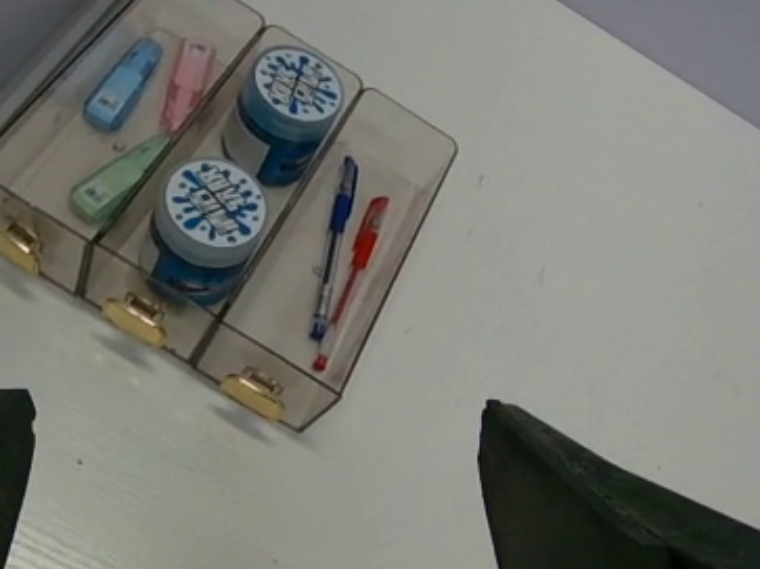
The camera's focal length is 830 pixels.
Looking at the image, is the red pen at column 359, row 279 situated on the gripper's left or right? Answer in JSON.
Answer: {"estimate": "right"}
Give me the side offset to the green bar, measured from the fingertips. I need it in centimeters. Answer in JSON. Count left as positive.
Answer: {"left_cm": 10.0}
Compute the lateral displacement of the blue pen at column 333, row 241 from the center of the fingertips. I need it in centimeters. Answer in JSON. Use signs: + is left.
Answer: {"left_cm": -3.7}
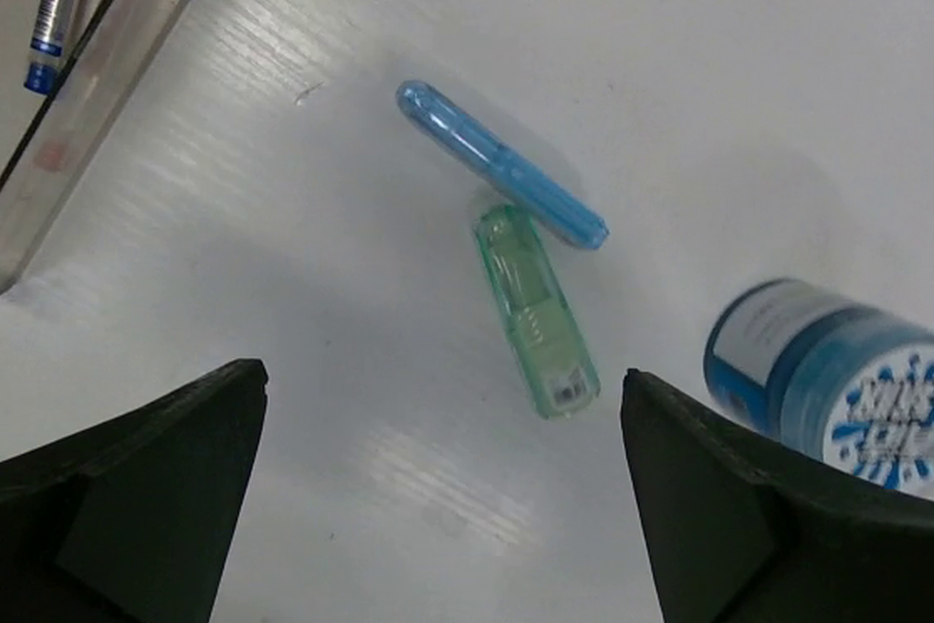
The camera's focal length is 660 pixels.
Looking at the image, is the green bar at column 536, row 310 situated on the gripper's left or right? Answer in JSON.
Answer: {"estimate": "right"}
Give me the side offset to the blue bar at column 499, row 164, measured from the fingertips. I need it in centimeters. Answer in JSON. Count left as positive.
Answer: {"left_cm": -1.6}
